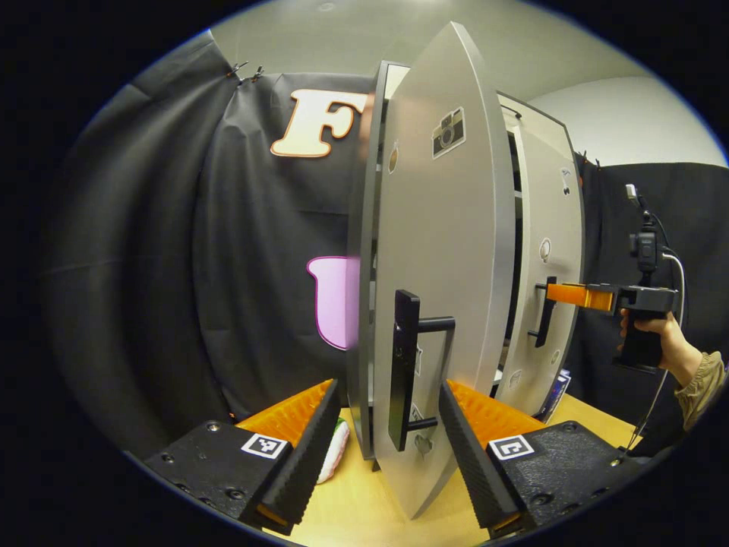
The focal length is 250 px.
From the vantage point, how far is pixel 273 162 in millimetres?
567

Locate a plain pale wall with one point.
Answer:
(629, 121)

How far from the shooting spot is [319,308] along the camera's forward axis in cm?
65.0

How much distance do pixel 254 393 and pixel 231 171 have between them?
2.411ft

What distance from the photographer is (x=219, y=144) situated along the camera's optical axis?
0.509 metres

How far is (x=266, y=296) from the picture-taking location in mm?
622

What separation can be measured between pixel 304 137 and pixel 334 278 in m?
0.457

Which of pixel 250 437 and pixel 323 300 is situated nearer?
pixel 250 437

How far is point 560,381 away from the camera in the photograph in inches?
17.73

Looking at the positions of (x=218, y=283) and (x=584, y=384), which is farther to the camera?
(x=584, y=384)

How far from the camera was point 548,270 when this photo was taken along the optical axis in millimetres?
347

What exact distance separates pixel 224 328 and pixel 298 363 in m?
0.248

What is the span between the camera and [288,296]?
0.633 m

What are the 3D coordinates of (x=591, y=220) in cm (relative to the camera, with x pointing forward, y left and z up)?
(79.9, -113.8, 32.0)

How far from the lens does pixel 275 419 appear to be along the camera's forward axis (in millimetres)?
89

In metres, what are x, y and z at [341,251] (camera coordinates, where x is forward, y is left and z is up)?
(0.634, 0.062, 0.064)

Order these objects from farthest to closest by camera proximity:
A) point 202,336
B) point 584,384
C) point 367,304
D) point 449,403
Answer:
point 584,384, point 202,336, point 367,304, point 449,403

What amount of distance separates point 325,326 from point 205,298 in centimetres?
35.1
